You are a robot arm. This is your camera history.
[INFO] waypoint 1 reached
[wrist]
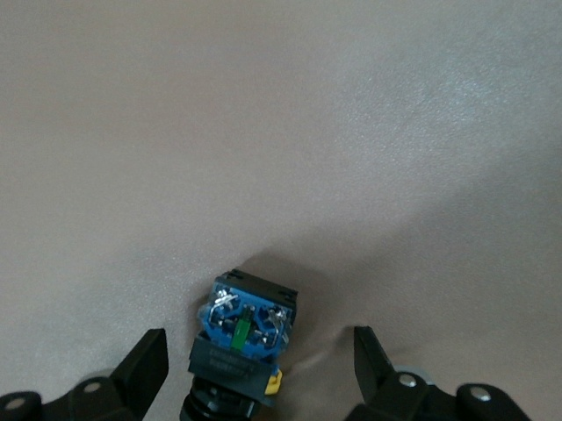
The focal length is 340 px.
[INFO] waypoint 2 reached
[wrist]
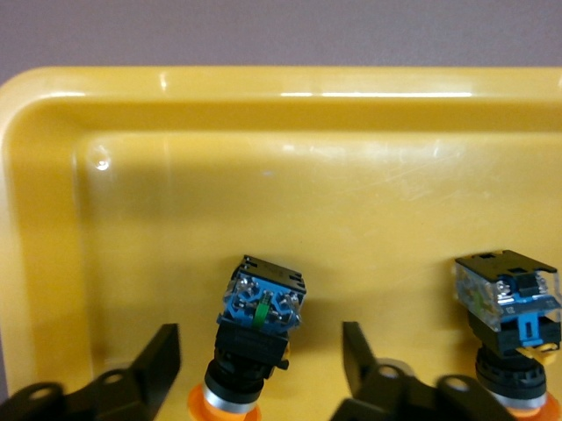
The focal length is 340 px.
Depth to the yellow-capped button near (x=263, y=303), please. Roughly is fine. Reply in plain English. The yellow-capped button near (x=263, y=303) is at a depth of 6 inches.
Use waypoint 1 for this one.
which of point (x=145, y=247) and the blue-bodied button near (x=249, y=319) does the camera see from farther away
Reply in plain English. Measured from the camera, the farther of point (x=145, y=247) and the blue-bodied button near (x=249, y=319) is point (x=145, y=247).
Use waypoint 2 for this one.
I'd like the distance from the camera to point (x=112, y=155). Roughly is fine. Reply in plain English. From the lens, point (x=112, y=155) is about 7 inches away.
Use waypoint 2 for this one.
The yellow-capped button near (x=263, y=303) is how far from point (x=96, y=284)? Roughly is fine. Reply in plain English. Taking depth into account, point (x=96, y=284) and the yellow-capped button near (x=263, y=303) are 4 inches apart.
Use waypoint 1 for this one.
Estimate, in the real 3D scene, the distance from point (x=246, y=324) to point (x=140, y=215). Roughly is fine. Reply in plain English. Point (x=246, y=324) and point (x=140, y=215) sit about 3 inches from each other.
